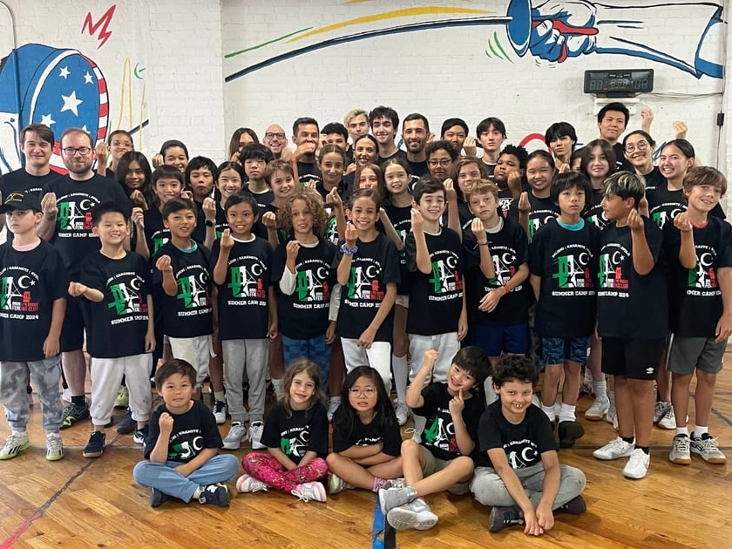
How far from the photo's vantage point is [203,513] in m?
2.78

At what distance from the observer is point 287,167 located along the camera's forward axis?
3809mm

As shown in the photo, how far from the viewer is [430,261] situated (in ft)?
11.1

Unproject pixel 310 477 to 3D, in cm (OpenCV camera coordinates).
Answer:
(-26, 95, 296)

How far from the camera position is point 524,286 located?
138 inches

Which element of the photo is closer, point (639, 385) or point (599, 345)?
point (639, 385)

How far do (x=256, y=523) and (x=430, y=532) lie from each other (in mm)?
736

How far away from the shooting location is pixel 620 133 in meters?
4.47

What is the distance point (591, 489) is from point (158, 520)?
197 centimetres

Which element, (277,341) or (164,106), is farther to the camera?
(164,106)

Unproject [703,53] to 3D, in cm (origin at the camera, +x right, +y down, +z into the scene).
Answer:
(312, -204, 587)

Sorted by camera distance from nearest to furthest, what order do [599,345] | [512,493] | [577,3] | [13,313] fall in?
[512,493], [13,313], [599,345], [577,3]

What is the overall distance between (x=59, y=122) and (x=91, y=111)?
35 centimetres

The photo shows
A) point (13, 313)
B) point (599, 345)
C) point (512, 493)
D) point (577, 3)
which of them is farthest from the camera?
point (577, 3)

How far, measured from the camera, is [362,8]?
604 centimetres

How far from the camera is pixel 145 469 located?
9.28 feet

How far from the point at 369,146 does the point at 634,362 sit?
6.67 feet

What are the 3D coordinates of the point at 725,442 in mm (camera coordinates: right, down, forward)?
(2001, 934, 3540)

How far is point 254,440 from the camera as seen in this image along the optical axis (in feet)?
11.2

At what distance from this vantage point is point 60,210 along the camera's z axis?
12.1 ft

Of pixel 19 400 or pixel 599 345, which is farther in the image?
pixel 599 345

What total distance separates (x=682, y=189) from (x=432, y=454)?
1945 millimetres

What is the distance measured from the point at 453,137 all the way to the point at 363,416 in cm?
244
